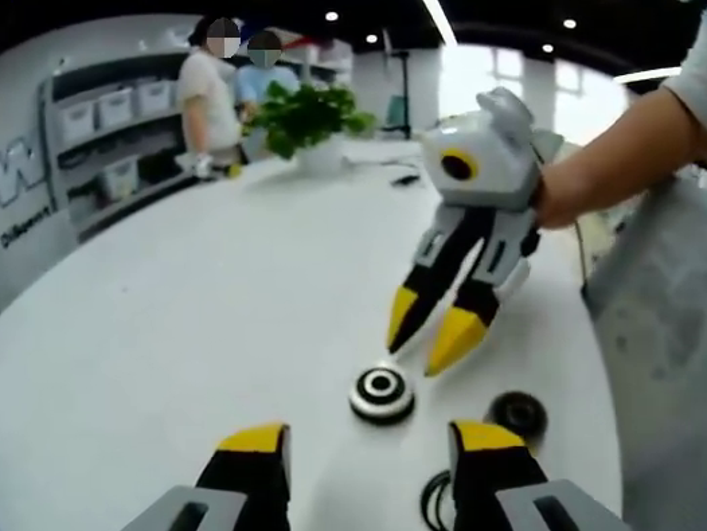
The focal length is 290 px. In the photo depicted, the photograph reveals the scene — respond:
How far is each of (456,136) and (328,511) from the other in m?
0.237

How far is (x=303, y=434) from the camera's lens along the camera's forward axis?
15.5 centimetres

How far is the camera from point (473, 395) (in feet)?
0.562

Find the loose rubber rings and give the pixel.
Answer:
[438, 504]

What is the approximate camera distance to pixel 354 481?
0.126 metres

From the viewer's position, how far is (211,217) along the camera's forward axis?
0.579 metres

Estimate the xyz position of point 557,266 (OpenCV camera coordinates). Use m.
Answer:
(0.275, -0.005, 0.317)

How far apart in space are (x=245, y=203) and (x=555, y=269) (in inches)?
25.19

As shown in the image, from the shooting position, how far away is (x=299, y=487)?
12.3cm

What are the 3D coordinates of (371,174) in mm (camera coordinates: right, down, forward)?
(52, -273, 820)

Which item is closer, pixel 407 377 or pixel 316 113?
pixel 407 377

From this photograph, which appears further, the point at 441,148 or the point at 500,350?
the point at 500,350

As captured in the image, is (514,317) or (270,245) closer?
(514,317)

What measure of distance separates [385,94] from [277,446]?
4.785 meters

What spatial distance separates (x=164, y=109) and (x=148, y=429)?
2.302m

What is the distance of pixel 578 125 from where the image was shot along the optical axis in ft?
10.349

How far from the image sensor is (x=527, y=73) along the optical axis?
3207mm

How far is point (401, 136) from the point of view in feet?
7.016
